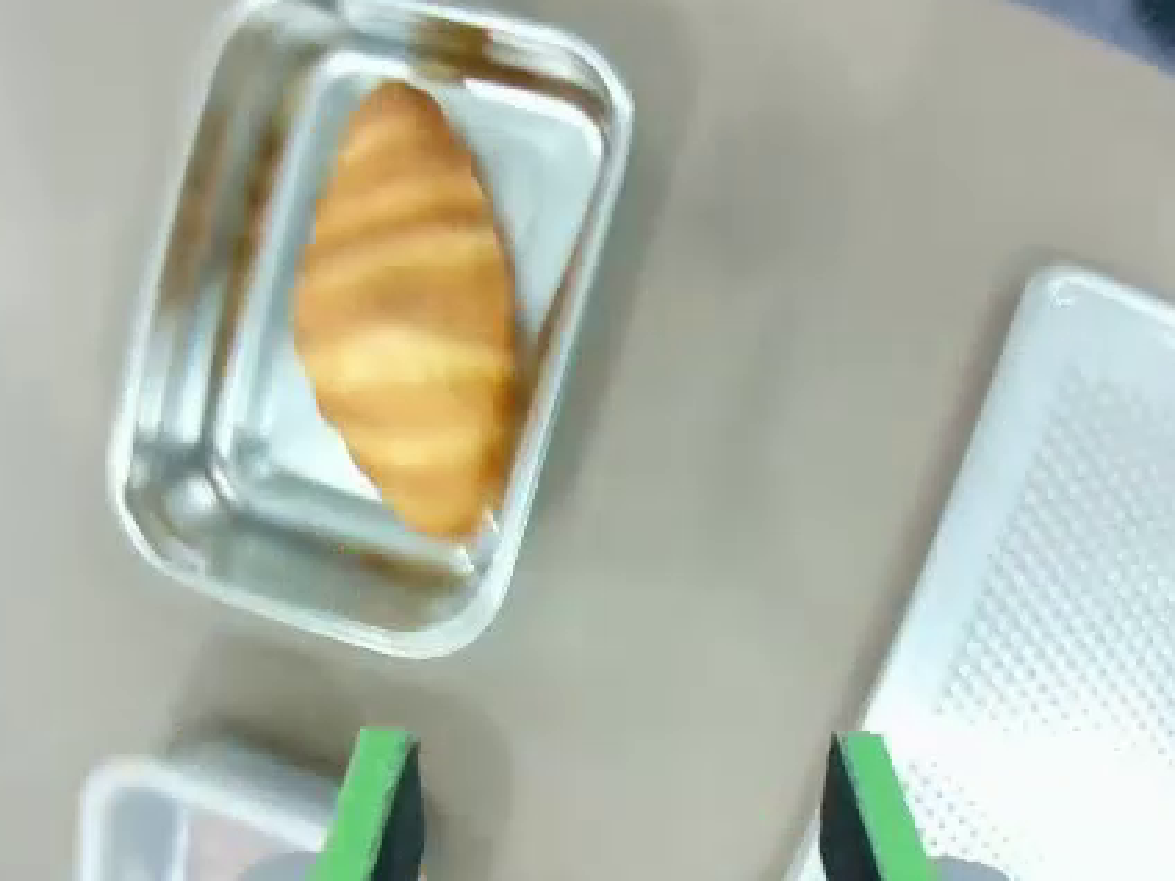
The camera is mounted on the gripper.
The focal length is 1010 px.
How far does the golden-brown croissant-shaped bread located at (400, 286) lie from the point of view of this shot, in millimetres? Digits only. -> 277
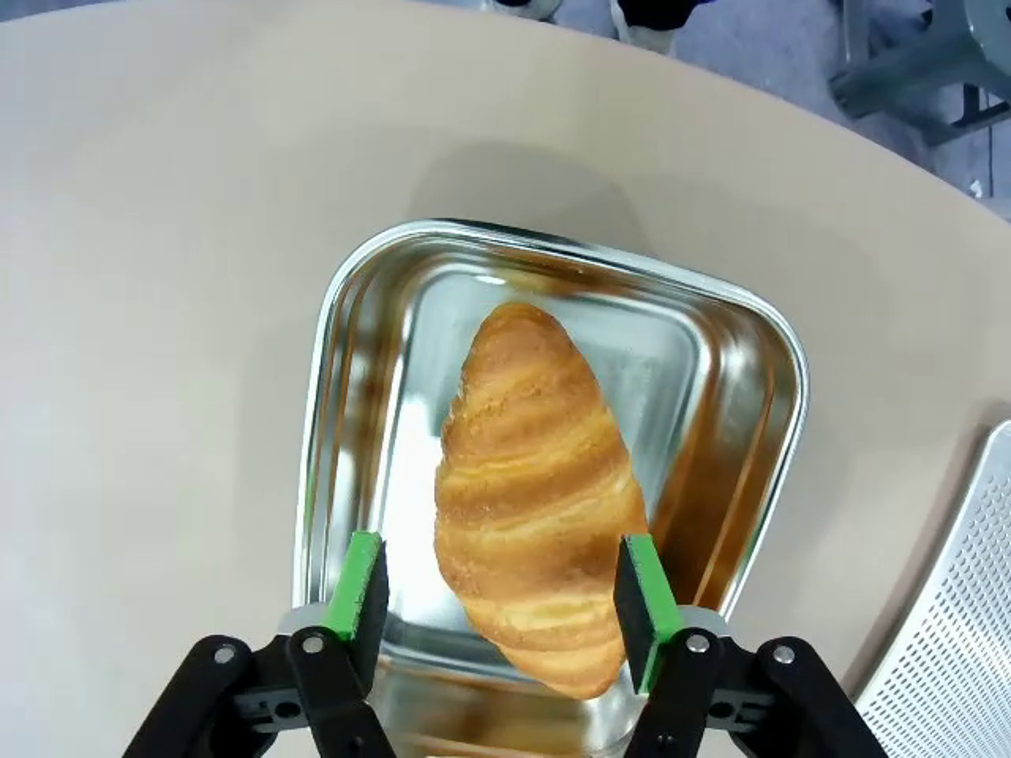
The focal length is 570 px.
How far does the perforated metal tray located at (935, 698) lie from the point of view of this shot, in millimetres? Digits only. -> 238
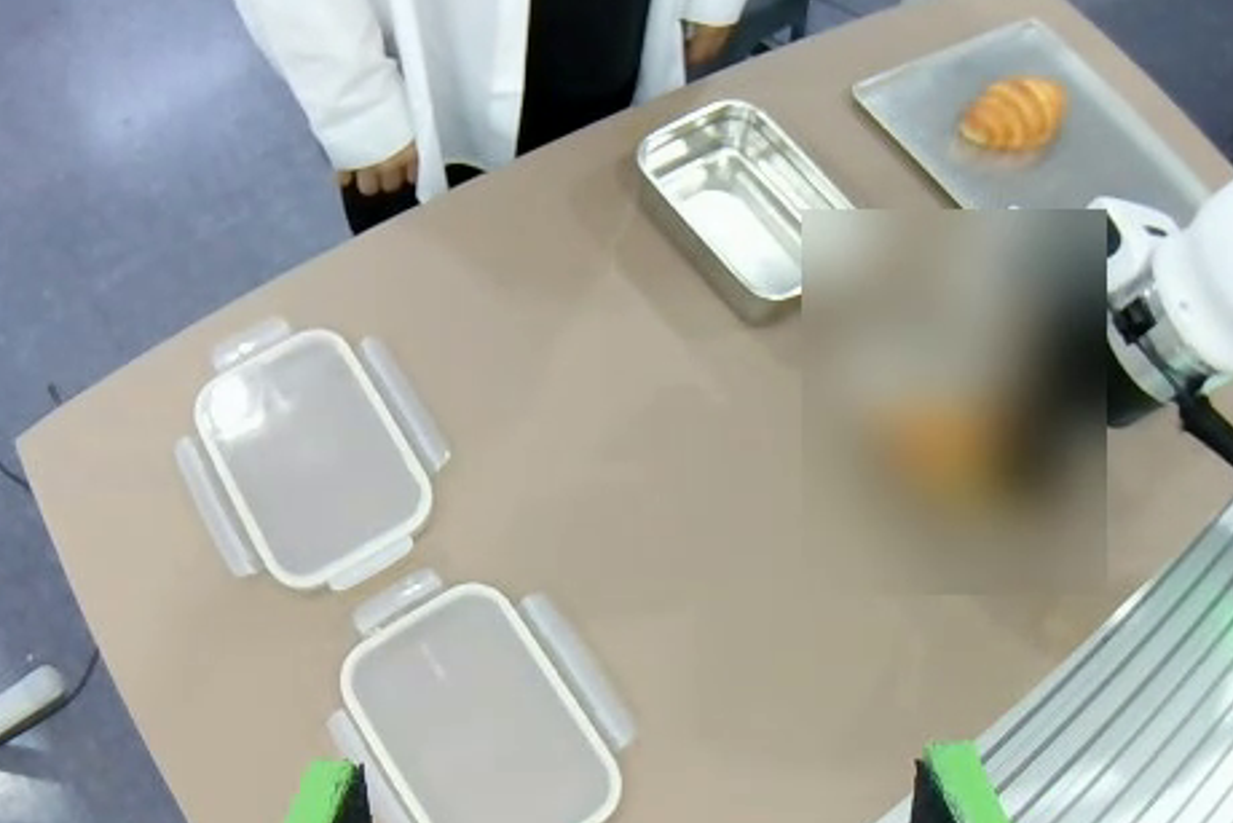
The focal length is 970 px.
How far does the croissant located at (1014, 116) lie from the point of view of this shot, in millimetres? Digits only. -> 840
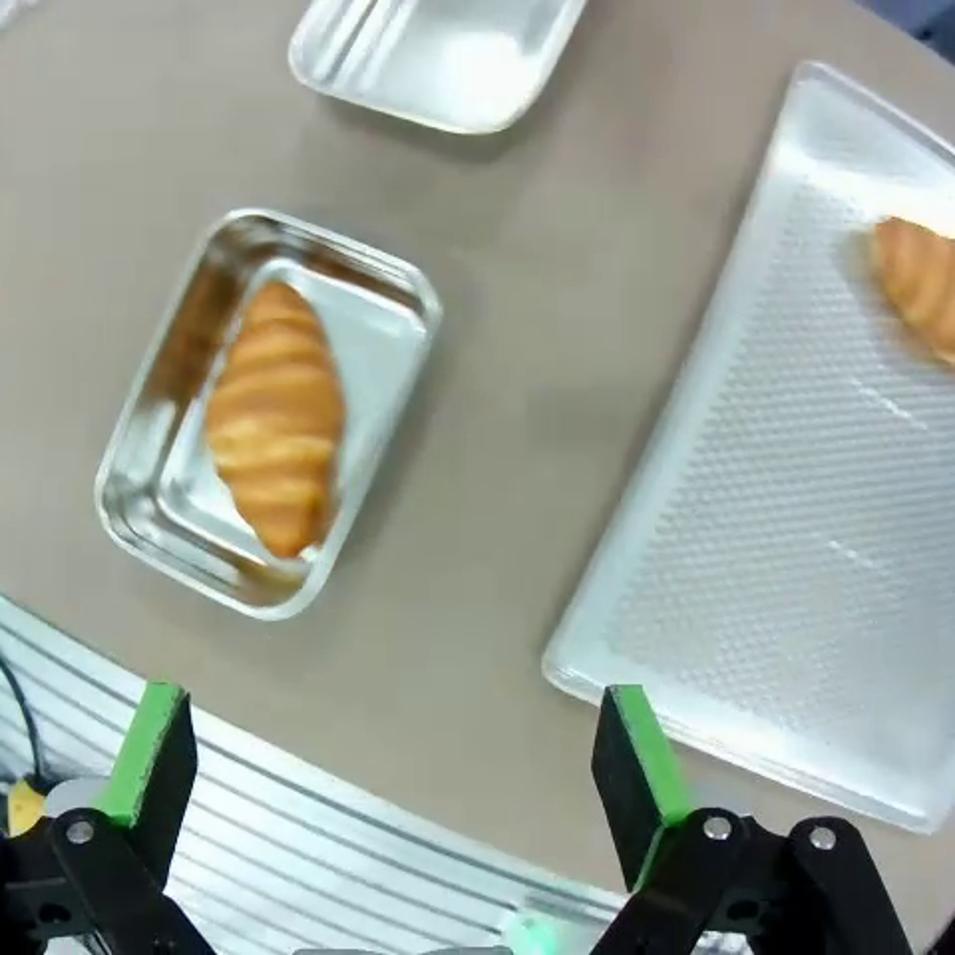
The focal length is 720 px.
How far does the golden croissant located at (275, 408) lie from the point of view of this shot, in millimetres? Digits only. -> 350
